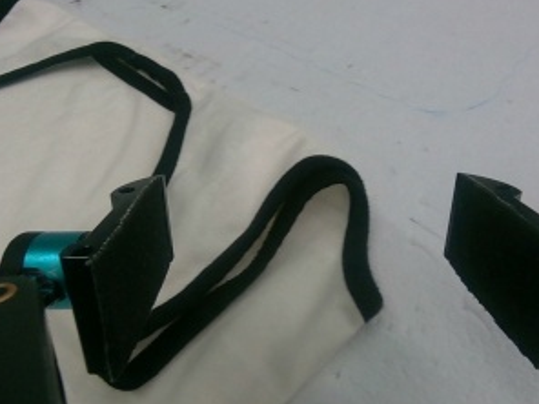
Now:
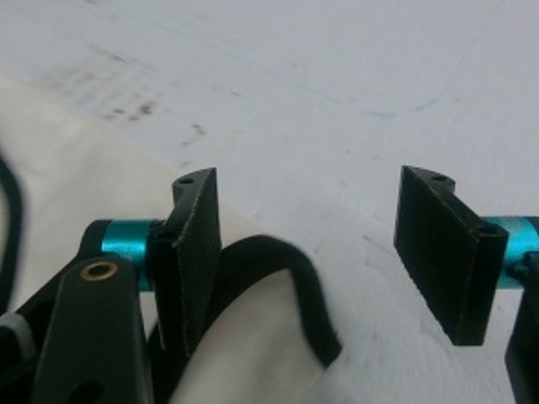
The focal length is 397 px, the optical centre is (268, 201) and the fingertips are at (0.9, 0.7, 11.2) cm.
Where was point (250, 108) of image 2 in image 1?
[306, 102]
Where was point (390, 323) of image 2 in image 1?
[434, 296]
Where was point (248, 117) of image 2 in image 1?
[303, 109]
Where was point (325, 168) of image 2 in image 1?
[375, 156]
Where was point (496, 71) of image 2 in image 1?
out of view
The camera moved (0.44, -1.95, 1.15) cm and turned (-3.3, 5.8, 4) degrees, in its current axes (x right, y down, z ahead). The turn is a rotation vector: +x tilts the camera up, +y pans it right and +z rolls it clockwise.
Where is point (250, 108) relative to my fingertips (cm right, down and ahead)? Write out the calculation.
In image 1: (306, 102)
Lens distortion: small
Without the rotation = (306, 102) rotated by (3.3, -5.8, -4) degrees = (258, 77)
Disparity in y = 77 − 108 = -31 px
Pixels from centre = 77 − 201 = -124 px
Depth = (focal length × move down − pixels from centre × move ahead) ÷ disparity = (397 × (-1.95) − (-124) × 1.15) ÷ (-31) = (-774.15 − (-142.6)) ÷ (-31) = -631.55 ÷ (-31) = 20.4 cm
Right of the camera = (x − centre x) × depth ÷ focal length = (250 − 268) × 20.4 ÷ 397 = -0.9 cm
Down from the camera = (y − centre y) × depth ÷ focal length = (108 − 201) × 20.4 ÷ 397 = -4.8 cm
Offset = (right, down, depth) − fingertips = (-0.9, -4.8, 20.4) − (0.9, 0.7, 11.2) = (-1.8, -5.5, 9.2) cm
Between the fingers? no
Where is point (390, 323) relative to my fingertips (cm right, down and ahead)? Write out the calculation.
In image 1: (434, 296)
Lens distortion: small
Without the rotation = (434, 296) rotated by (3.3, -5.8, -4) degrees = (392, 259)
Disparity in y = 259 − 323 = -64 px
Pixels from centre = 259 − 201 = 58 px
Depth = (focal length × move down − pixels from centre × move ahead) ÷ disparity = (397 × (-1.95) − 58 × 1.15) ÷ (-64) = (-774.15 − 66.7) ÷ (-64) = -840.85 ÷ (-64) = 13.1 cm
Right of the camera = (x − centre x) × depth ÷ focal length = (390 − 268) × 13.1 ÷ 397 = 4.0 cm
Down from the camera = (y − centre y) × depth ÷ focal length = (323 − 201) × 13.1 ÷ 397 = 4.0 cm
Offset = (right, down, depth) − fingertips = (4.0, 4.0, 13.1) − (0.9, 0.7, 11.2) = (3.1, 3.3, 1.9) cm
Between the fingers? no
